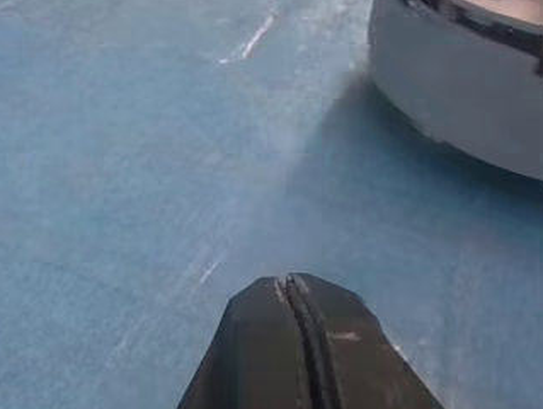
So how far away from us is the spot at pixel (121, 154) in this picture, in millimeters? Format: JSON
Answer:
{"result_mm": 148}
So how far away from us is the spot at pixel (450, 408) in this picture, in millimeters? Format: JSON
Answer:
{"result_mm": 106}
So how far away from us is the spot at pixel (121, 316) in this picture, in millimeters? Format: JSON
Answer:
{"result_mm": 113}
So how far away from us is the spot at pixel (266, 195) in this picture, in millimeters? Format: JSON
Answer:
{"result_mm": 143}
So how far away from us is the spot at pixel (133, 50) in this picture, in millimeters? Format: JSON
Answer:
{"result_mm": 185}
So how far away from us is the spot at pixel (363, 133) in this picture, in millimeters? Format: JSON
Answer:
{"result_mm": 166}
